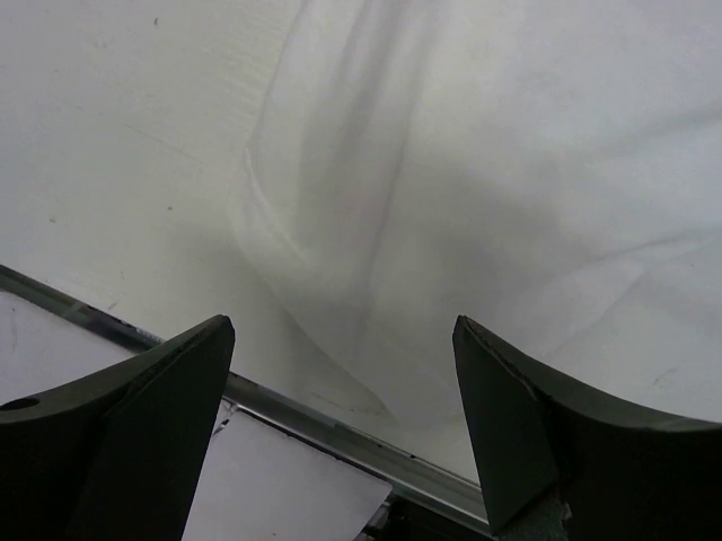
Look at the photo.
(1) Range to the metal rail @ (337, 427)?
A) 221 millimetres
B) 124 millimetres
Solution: A)
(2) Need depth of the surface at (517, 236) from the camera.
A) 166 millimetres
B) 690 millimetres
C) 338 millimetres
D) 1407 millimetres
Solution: A)
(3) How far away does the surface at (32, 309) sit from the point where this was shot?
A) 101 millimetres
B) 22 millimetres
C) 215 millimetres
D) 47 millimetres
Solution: C)
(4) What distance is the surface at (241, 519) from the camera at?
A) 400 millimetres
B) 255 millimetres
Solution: B)
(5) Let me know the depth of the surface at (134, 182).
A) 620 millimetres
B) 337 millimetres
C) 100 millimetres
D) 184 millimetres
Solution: D)
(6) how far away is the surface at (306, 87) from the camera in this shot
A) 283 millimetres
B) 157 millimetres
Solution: B)
